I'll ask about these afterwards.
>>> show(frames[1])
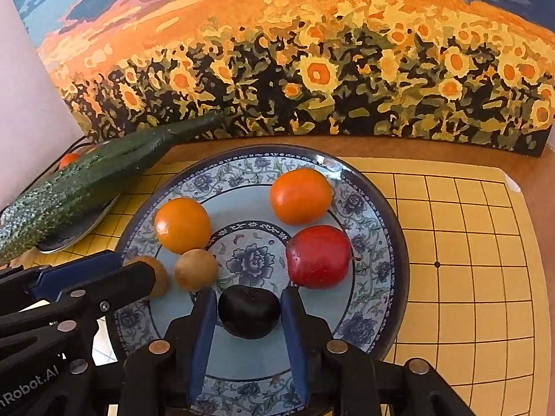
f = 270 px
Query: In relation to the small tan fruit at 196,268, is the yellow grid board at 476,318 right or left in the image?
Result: right
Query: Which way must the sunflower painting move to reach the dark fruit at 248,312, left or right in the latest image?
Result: left
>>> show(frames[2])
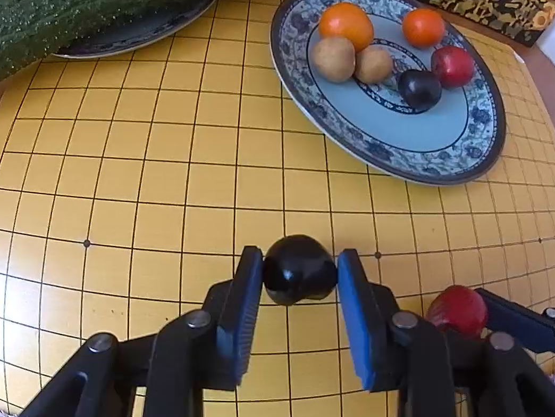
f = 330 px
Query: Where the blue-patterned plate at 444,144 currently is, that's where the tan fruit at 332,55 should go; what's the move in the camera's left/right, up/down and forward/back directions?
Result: 7.4cm to the right; 4.7cm down; 1.8cm forward
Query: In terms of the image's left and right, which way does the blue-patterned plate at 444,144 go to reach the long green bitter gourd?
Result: left
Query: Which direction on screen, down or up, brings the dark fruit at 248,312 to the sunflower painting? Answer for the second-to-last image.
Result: up
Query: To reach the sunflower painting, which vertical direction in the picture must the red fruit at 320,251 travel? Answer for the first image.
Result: up
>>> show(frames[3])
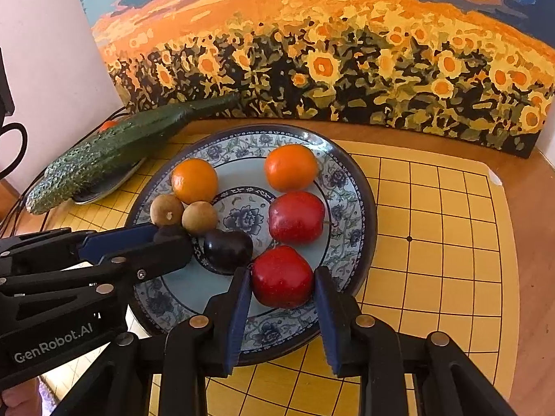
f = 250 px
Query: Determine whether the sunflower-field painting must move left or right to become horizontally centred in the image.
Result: left
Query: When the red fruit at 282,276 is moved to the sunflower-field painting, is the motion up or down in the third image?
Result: up
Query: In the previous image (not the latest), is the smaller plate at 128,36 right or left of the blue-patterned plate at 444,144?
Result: left
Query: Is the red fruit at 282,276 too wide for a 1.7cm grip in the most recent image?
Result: yes
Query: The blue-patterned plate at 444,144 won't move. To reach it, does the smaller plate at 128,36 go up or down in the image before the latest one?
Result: down
